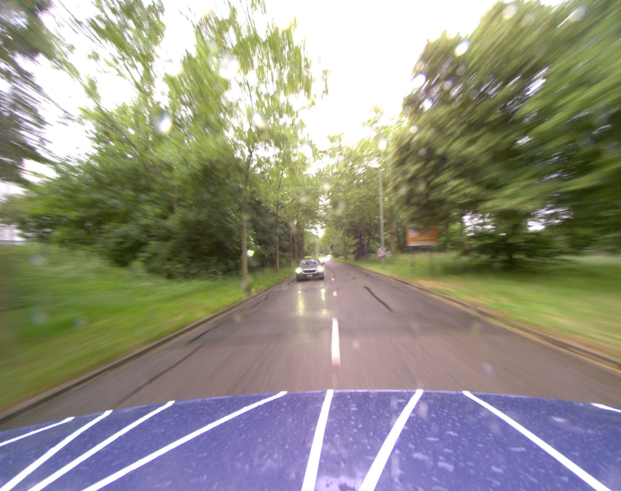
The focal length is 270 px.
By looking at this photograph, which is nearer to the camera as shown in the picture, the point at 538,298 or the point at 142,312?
the point at 538,298

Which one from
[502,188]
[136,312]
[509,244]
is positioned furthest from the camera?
[509,244]

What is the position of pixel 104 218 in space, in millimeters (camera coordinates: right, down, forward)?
(-16458, -2066, 22935)

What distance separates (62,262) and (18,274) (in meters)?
3.79

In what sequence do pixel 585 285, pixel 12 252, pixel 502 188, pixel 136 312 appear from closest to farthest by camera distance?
1. pixel 585 285
2. pixel 136 312
3. pixel 502 188
4. pixel 12 252

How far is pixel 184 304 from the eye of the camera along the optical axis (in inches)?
361

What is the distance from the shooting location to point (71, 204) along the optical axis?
1667cm

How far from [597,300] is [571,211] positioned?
2.73 meters

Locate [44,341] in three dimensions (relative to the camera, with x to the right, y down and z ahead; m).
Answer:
(-5.30, 1.95, 5.71)

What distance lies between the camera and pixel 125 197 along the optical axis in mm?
17530

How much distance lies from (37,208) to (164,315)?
54.3 ft

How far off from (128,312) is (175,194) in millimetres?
10624

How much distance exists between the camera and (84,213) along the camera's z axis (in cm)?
1638

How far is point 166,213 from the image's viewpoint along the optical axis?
16780 millimetres

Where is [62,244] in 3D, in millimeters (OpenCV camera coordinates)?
(-15087, -10, 17583)

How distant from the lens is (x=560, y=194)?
7.11m

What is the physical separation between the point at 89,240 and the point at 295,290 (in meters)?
13.9

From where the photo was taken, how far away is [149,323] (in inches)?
275

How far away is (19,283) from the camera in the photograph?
11.7 m

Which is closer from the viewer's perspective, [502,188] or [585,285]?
[585,285]

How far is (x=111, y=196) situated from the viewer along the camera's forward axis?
54.5 ft

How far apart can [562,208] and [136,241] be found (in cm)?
1977

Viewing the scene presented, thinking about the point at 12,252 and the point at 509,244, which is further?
the point at 12,252
